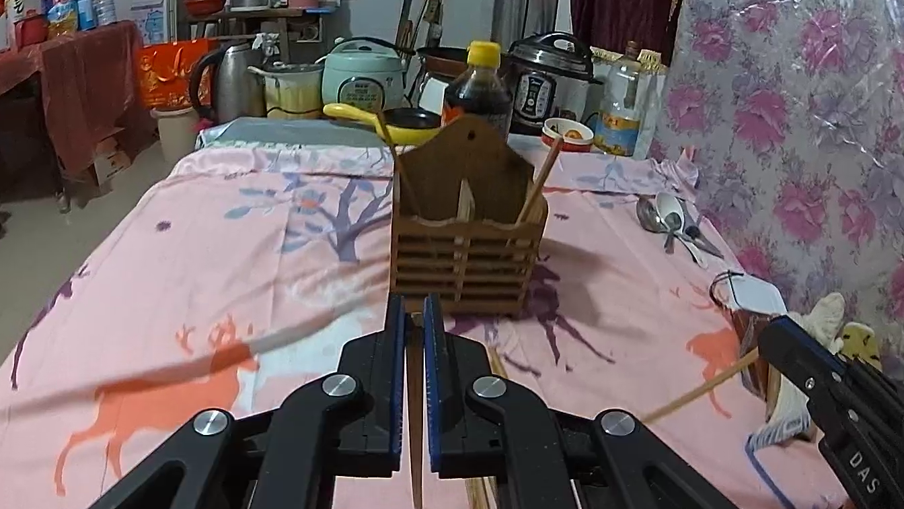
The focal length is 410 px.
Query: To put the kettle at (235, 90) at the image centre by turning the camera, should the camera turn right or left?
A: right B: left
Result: B: left
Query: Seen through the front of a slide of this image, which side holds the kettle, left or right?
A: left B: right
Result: A: left
